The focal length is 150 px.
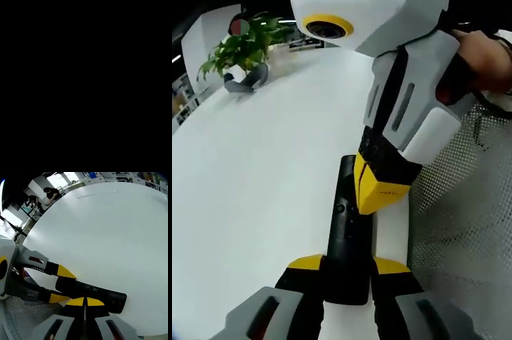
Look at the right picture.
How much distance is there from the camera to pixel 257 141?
0.741 ft

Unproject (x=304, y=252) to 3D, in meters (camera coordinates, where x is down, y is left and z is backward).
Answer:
(0.077, 0.037, -0.123)

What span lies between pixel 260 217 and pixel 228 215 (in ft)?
0.183

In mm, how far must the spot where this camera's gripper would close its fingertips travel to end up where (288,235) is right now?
60

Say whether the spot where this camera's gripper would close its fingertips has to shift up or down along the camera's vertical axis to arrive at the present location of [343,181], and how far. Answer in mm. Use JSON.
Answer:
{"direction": "up", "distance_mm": 48}

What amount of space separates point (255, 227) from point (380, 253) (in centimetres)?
13.5

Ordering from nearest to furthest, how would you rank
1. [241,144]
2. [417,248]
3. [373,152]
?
1. [373,152]
2. [417,248]
3. [241,144]

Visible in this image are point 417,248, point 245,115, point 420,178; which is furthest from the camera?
point 245,115

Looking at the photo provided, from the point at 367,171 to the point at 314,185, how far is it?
0.292ft

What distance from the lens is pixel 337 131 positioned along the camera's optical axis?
22.3cm

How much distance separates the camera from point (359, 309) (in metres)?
0.087

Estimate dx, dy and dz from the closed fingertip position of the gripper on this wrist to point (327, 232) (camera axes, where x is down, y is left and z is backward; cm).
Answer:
(0.0, 1.8, -1.5)

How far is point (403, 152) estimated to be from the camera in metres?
0.063

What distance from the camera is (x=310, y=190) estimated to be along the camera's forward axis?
164mm

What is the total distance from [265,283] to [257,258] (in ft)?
0.091

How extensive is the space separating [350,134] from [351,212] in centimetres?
12.7

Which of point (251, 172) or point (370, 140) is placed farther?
point (251, 172)

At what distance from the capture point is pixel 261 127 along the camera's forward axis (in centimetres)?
25.1

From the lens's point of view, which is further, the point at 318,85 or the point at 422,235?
the point at 318,85

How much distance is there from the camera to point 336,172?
0.177 metres

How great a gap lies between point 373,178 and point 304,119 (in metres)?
0.209

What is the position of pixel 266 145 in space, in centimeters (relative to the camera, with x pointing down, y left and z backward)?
(-4.0, 12.0, -21.6)

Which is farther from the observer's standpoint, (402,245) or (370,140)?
(402,245)

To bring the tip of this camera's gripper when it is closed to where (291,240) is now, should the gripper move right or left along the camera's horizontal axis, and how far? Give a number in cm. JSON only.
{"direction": "left", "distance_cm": 5.5}

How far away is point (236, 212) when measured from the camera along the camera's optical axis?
14.9 cm

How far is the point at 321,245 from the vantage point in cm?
12.7

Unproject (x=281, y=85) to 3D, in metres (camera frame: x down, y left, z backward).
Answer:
(-0.263, 0.190, -0.387)
